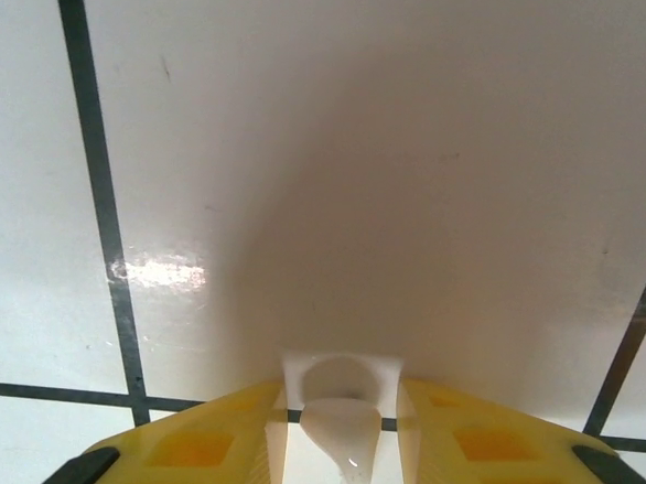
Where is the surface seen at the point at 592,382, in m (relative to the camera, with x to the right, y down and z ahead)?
(0.055, 0.029, 0.087)

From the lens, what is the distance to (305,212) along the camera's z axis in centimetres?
7.6

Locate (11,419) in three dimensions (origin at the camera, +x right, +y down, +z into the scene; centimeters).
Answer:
(-7.4, 4.2, 10.4)

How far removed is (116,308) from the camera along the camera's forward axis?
87 millimetres

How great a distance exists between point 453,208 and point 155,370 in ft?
0.230

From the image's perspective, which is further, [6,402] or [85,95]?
[6,402]

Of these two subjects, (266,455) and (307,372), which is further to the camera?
(307,372)

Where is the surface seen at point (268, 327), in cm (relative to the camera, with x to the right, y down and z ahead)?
(-1.1, 1.7, 8.7)

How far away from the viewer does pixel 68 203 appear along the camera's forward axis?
7.8cm

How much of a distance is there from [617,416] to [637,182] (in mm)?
53

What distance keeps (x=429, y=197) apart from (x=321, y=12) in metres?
0.033

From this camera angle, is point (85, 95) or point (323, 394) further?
point (323, 394)

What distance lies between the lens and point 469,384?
9.0cm

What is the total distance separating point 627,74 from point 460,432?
0.197 feet

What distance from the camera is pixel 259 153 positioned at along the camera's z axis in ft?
0.236

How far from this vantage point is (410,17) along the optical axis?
61mm

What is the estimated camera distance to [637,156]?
0.221 ft

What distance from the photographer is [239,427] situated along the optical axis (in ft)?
0.231

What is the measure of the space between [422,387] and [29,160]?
82 mm

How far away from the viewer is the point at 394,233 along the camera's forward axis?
0.250 ft

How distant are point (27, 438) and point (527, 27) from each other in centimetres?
13.6
